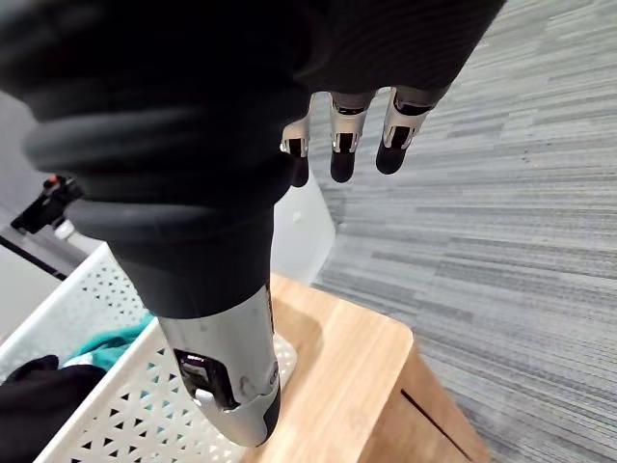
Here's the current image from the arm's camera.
[request] Any idea how far the surface at 469,122 is from the surface at 266,331?
a: 731 mm b: 1346 mm c: 397 mm d: 216 mm
[reply] b: 1346 mm
[request] Which one is deeper in the image, the surface at 469,122 or the surface at 191,293?
a: the surface at 469,122 b: the surface at 191,293
[reply] a: the surface at 469,122
[request] How far back from the lens is the surface at 513,318?
a: 345 mm b: 1148 mm c: 630 mm
[reply] c: 630 mm
[request] Compared with the surface at 266,331, is the surface at 595,363 farther from the camera?
a: Yes b: No
[reply] a: Yes
[request] Could you estimate how far the surface at 166,443 is from the camera?
a: 471 mm b: 216 mm
[reply] b: 216 mm
[request] What is the distance between the camera and the surface at 577,72?
a: 638 mm b: 980 mm
[reply] b: 980 mm
